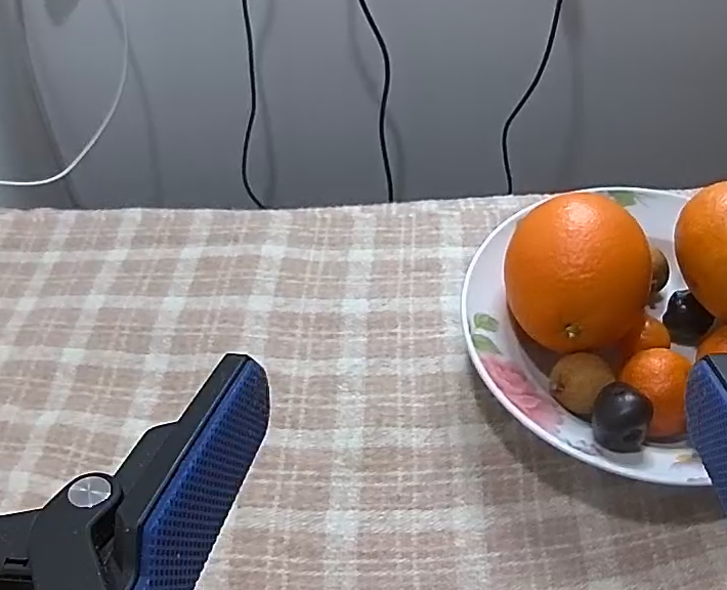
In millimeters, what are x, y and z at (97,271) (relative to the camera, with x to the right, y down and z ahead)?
(-155, -8, 344)

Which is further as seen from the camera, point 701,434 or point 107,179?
point 107,179

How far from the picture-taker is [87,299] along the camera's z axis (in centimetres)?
32.8

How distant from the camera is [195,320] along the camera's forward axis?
31.4 centimetres

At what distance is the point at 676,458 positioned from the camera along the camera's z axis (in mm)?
211

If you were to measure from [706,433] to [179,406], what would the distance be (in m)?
0.232

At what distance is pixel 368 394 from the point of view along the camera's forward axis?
0.279 metres

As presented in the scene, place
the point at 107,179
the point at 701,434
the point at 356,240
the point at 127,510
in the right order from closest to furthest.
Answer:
the point at 127,510
the point at 701,434
the point at 356,240
the point at 107,179

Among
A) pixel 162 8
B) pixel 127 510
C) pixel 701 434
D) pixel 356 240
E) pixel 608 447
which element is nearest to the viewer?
pixel 127 510

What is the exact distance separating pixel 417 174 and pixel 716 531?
424 millimetres

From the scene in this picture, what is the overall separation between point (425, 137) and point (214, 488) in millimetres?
482

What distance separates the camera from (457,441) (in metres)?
0.258

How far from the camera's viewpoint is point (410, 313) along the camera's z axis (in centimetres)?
31.1

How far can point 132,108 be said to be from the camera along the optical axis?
52.5 cm

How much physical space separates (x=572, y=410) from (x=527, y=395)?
0.063 ft

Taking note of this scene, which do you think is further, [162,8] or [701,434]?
[162,8]

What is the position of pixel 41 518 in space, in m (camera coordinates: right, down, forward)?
(-0.046, 0.032, 0.076)

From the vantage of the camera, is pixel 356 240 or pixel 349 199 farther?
pixel 349 199

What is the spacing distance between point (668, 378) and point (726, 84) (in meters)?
0.406

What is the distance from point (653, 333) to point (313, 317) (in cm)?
16.1

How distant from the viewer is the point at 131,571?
0.239 ft

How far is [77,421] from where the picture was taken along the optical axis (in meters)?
0.272

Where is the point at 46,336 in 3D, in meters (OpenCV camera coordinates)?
(-0.171, 0.028, 0.310)
